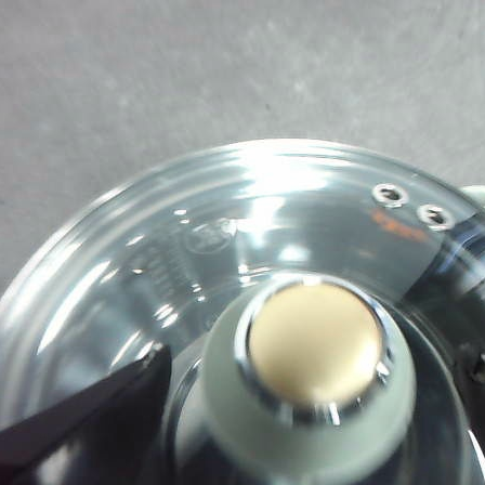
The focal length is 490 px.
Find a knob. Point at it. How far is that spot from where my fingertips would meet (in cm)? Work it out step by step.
Where the fingertips would meet: at (315, 359), depth ≈ 13.3 cm
Knob: at (313, 368), depth ≈ 14.1 cm
Ahead = object depth - fingertip depth = 14.1 - 13.3 = 0.8 cm
Right of the fingertips ≈ -0.1 cm
Down from the fingertips ≈ 0.4 cm
Distance = √(ahead² + right² + down²) = √(0.8² + (-0.1)² + 0.4²) = 0.9 cm
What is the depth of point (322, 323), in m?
0.148
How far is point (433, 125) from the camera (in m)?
0.461
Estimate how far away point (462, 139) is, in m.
0.456
